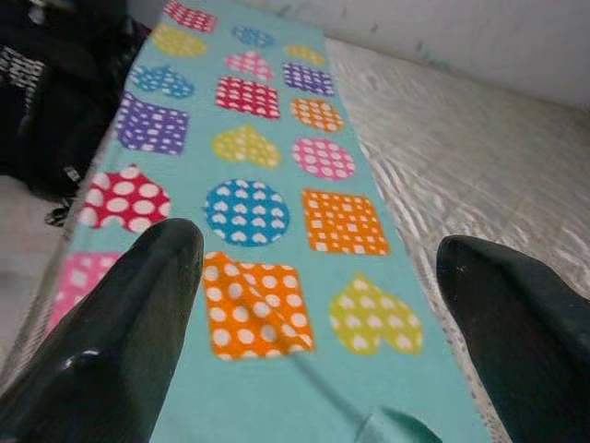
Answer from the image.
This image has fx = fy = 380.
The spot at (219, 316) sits 428 mm from the camera.
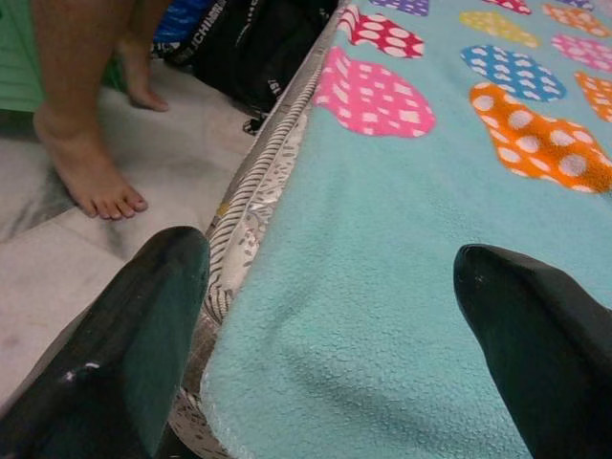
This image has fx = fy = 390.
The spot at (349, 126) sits 301 mm from the camera.
